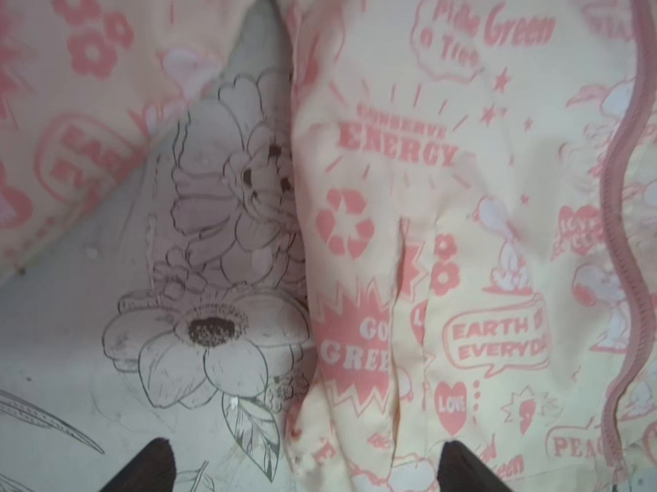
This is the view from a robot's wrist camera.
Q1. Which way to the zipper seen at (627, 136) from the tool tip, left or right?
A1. right

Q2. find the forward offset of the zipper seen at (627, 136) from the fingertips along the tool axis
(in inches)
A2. about 5.1 in

